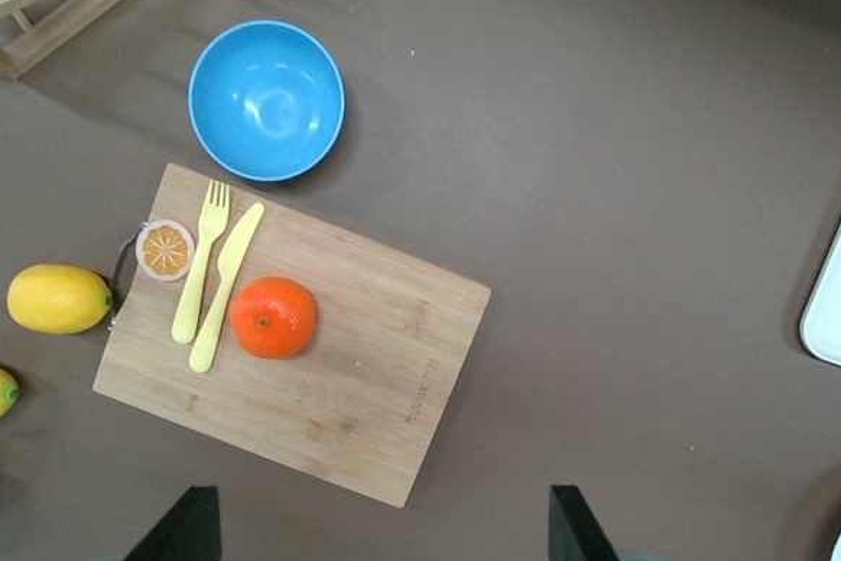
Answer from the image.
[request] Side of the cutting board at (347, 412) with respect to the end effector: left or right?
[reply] It's left for the cutting board at (347, 412).
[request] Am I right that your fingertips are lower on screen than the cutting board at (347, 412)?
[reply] Yes.
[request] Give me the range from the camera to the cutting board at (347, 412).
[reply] The cutting board at (347, 412) sits about 21.8 inches away.
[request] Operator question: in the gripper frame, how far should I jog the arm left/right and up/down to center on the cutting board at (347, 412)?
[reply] In the gripper's own frame, pointing the fingers straight at the cutting board at (347, 412) calls for a shift of 2.5 inches to the left and 3.9 inches down.
